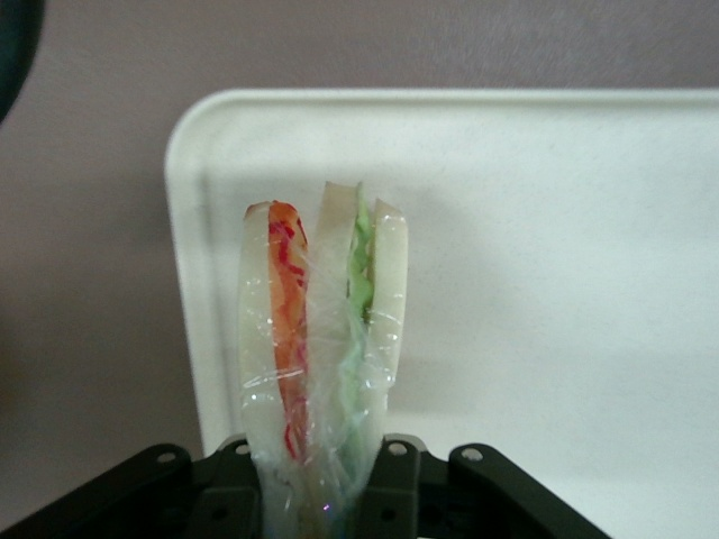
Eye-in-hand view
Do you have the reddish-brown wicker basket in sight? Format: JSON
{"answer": false}
is there a sandwich here
Format: JSON
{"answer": true}
At which pixel can you see a cream tray, and how far away, in inches? Format: JSON
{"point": [539, 281], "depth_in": 7}
